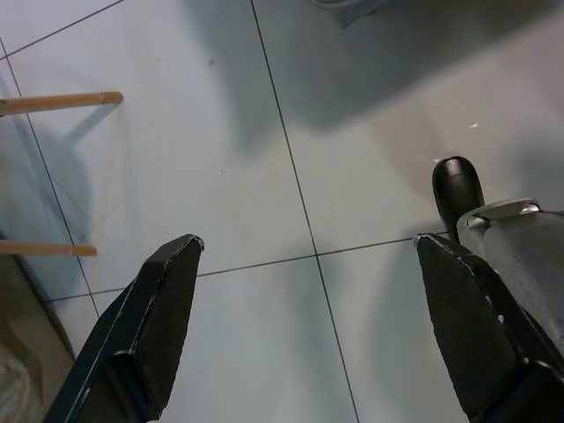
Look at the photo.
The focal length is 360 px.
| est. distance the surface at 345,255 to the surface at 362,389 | 29.1 cm |
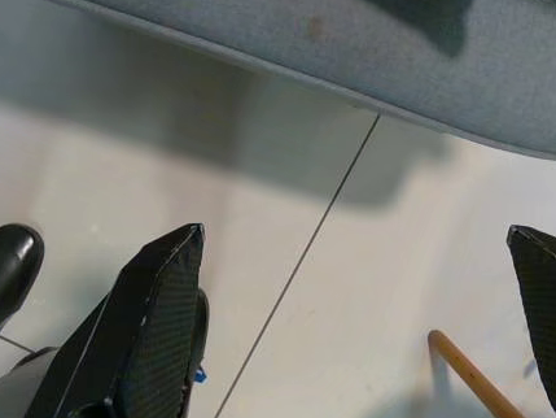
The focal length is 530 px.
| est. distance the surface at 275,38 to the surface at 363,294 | 46.5 cm |
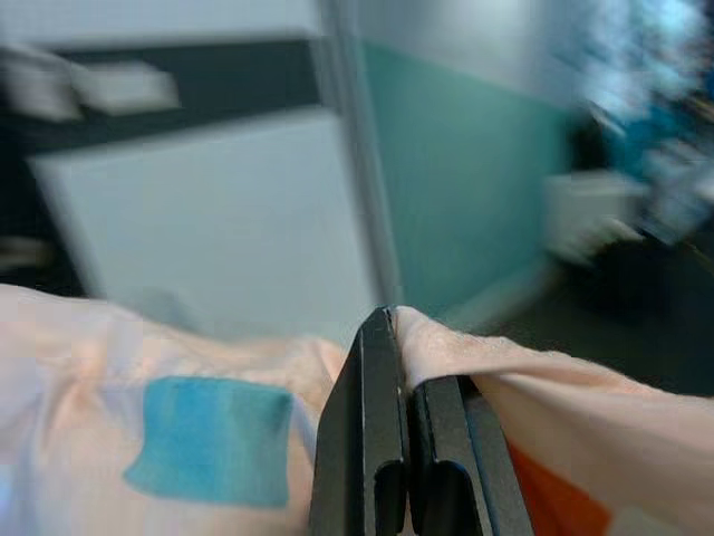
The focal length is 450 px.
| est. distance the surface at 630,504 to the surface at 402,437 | 4.6 cm |
